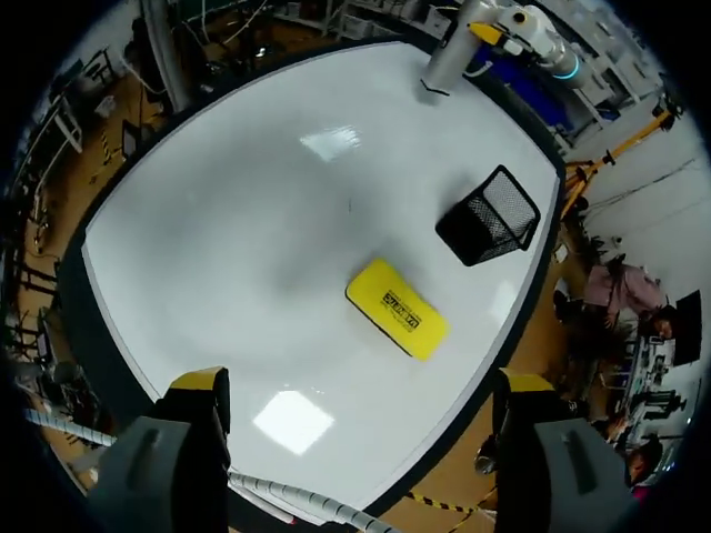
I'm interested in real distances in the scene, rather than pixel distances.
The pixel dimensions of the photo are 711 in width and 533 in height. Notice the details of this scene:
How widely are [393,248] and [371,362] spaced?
0.129 m

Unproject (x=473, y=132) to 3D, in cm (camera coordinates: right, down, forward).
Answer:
(21.6, -26.8, 35.4)

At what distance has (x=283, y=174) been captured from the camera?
257mm

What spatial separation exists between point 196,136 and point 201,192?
118 millimetres

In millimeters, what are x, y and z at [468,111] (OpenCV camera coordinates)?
(225, -338, 371)

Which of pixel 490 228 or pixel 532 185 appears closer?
pixel 490 228

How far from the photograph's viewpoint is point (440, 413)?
0.235 meters

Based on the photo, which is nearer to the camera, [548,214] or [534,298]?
[534,298]

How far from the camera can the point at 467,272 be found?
281 millimetres

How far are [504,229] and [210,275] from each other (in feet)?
1.004

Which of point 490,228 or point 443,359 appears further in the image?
point 443,359

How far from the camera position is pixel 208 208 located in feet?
0.751

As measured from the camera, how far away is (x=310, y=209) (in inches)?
10.02

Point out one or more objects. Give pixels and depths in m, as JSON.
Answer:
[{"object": "holder", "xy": [488, 217], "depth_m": 0.204}, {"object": "eraser", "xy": [397, 310], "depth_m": 0.224}]

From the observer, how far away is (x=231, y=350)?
0.676ft

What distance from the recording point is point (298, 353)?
0.221 m

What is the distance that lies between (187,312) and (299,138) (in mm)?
259

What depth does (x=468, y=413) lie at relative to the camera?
9.59 inches
